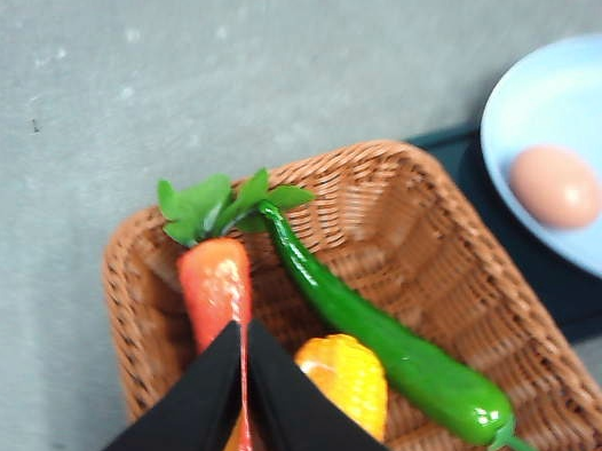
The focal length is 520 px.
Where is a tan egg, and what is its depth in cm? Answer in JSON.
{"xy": [554, 184], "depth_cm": 33.4}
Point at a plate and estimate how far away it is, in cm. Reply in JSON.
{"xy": [547, 100], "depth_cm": 39.4}
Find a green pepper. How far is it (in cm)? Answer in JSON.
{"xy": [450, 392], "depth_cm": 24.8}
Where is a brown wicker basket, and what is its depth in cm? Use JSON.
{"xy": [389, 222], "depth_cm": 32.4}
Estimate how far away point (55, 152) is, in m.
0.409
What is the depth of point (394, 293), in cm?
31.6
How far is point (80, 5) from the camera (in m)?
0.515
